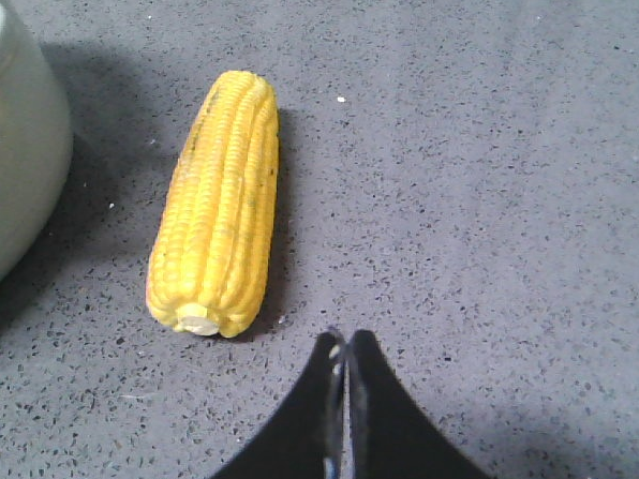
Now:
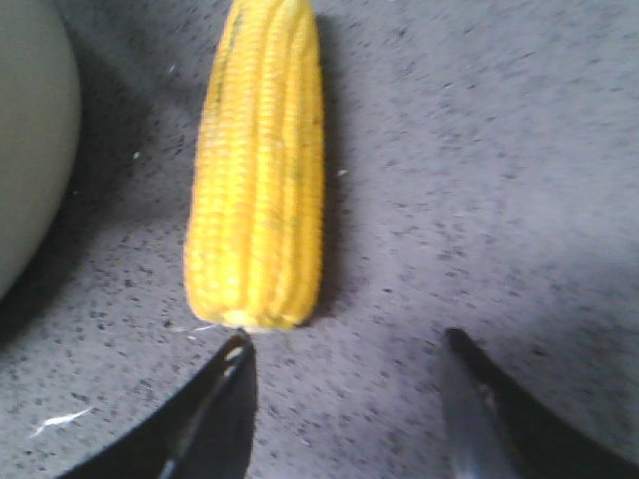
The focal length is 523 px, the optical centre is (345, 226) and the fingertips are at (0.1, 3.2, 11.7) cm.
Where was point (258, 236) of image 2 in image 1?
[216, 240]
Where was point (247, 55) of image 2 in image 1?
[220, 117]
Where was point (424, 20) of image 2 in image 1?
[364, 116]
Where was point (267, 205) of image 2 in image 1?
[226, 219]
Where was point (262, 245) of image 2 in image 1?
[218, 248]
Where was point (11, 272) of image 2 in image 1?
out of view
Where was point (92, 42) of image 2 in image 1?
[85, 120]
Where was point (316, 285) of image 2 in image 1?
[261, 291]
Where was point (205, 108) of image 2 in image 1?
[181, 155]
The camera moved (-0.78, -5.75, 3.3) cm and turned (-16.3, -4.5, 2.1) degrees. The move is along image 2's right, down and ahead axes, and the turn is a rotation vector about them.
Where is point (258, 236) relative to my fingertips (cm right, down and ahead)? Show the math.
In image 1: (216, 240)
Lens distortion: small
With the camera's turn undone = (216, 240) rotated by (16.3, 4.5, -2.1) degrees = (253, 93)
Shift in y = 93 - 236 = -143 px
Pixels from centre = 93 - 226 = -133 px
Depth = (focal length · move down - pixels from centre · move ahead) / shift = (523 · (-5.75) - (-133) · 3.3) / (-143) = (-3007.25 - (-438.9)) / (-143) = -2568.35 / (-143) = 18.0 cm
Right of the camera = (x - centre x) · depth / focal length = (258 - 345) · 18.0 / 523 = -3.0 cm
Down from the camera = (y - centre y) · depth / focal length = (236 - 226) · 18.0 / 523 = 0.3 cm
Offset = (right, down, depth) - fingertips = (-3.0, 0.3, 18.0) - (0.1, 3.2, 11.7) = (-3.1, -2.9, 6.3) cm
Between the fingers? no
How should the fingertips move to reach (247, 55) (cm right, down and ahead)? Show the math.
In image 1: (220, 117)
Lens distortion: small
With the camera's turn undone = (220, 117) rotated by (16.3, 4.5, -2.1) degrees = (245, -45)
Shift in y = -45 - 55 = -100 px
Pixels from centre = -45 - 226 = -271 px
Depth = (focal length · move down - pixels from centre · move ahead) / shift = (523 · (-5.75) - (-271) · 3.3) / (-100) = (-3007.25 - (-894.3)) / (-100) = -2112.95 / (-100) = 21.1 cm
Right of the camera = (x - centre x) · depth / focal length = (247 - 345) · 21.1 / 523 = -4.0 cm
Down from the camera = (y - centre y) · depth / focal length = (55 - 226) · 21.1 / 523 = -6.9 cm
Offset = (right, down, depth) - fingertips = (-4.0, -6.9, 21.1) - (0.1, 3.2, 11.7) = (-4.1, -10.1, 9.4) cm
Between the fingers? no
